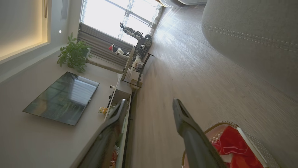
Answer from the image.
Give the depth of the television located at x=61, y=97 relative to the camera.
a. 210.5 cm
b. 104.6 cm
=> a. 210.5 cm
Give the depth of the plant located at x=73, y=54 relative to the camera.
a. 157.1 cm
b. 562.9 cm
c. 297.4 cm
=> c. 297.4 cm
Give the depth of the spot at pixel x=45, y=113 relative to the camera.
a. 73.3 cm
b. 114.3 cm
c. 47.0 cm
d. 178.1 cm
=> d. 178.1 cm
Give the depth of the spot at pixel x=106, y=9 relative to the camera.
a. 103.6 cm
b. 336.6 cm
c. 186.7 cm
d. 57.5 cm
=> b. 336.6 cm
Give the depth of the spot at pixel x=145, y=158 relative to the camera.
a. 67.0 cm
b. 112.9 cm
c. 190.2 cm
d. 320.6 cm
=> b. 112.9 cm
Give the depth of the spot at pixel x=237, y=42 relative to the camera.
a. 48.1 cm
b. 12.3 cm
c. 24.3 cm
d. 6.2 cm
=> c. 24.3 cm
